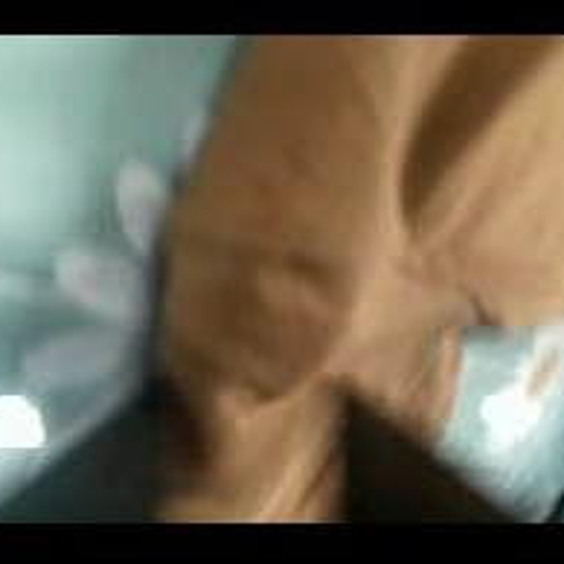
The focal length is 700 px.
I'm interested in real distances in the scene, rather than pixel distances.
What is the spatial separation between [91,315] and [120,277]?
0.01m

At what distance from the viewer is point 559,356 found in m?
0.45

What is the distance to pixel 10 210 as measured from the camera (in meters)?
0.13

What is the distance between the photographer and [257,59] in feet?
0.52

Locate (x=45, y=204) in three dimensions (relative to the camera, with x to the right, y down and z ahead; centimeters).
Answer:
(-4.7, -1.5, 13.7)

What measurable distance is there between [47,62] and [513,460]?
440mm

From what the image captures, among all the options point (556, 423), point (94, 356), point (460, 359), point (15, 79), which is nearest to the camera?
point (15, 79)

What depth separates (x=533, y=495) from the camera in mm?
581

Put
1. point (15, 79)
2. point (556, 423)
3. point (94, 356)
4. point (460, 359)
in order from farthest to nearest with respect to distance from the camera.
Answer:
point (556, 423) → point (460, 359) → point (94, 356) → point (15, 79)

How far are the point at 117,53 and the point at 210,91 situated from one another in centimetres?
2.7

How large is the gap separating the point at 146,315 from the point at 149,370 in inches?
0.68

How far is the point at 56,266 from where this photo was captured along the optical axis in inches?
5.78

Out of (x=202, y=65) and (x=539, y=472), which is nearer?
(x=202, y=65)

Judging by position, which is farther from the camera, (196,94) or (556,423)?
(556,423)

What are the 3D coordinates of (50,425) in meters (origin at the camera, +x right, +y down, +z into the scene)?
(-0.055, 0.034, 0.163)

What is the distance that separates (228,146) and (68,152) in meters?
0.04

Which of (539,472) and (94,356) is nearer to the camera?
(94,356)

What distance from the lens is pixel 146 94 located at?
14.5cm

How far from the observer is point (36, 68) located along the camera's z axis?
124 millimetres

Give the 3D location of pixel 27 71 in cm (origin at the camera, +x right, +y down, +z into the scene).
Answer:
(-4.5, -3.7, 12.3)

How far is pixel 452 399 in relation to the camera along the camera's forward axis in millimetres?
344

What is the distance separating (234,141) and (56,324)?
0.192 feet

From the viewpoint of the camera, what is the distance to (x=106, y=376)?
0.17m
